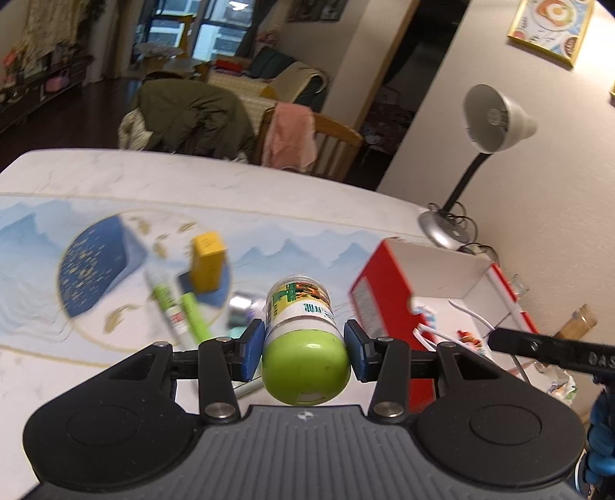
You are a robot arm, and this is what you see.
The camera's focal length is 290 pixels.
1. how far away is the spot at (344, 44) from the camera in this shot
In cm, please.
172.5 cm
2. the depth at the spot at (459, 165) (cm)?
92.6 cm
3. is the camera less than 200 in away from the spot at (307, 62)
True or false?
True
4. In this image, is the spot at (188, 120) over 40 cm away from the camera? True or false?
True
